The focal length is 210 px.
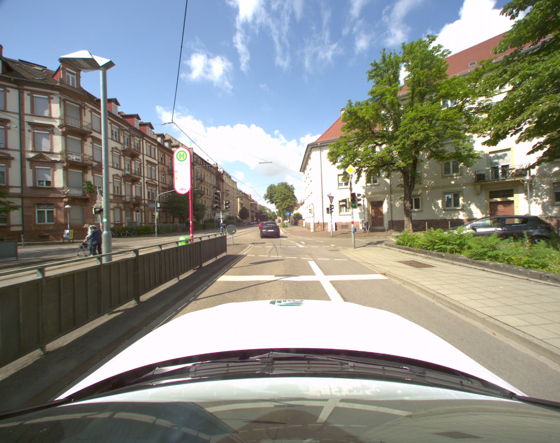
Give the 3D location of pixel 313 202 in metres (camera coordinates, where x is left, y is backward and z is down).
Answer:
(-3.65, -25.49, -2.09)

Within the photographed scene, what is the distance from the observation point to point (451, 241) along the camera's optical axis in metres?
7.31

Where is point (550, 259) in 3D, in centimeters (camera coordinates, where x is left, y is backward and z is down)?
(-612, -482, 89)

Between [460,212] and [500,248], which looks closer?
[500,248]

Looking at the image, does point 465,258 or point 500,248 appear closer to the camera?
point 500,248

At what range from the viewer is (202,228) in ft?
149

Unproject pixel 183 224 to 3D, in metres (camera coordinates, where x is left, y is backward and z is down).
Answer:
(18.51, -38.81, 0.70)

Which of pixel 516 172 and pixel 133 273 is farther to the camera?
pixel 516 172

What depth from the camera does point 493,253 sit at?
19.8ft

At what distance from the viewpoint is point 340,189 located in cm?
2403

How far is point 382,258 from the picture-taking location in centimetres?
825

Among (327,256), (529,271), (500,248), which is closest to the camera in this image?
(529,271)

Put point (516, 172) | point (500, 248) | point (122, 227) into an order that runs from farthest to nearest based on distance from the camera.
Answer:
point (122, 227) → point (516, 172) → point (500, 248)

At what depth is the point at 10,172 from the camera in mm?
20421

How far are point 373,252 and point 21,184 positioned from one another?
32624mm

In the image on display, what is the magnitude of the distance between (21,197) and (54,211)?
8.90 feet

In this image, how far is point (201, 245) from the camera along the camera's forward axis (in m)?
6.57

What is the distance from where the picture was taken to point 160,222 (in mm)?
37842

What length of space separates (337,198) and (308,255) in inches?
619

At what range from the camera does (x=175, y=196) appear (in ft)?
126

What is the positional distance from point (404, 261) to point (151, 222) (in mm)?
38386

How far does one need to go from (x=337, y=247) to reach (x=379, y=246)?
7.73 feet

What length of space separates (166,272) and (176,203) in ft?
114
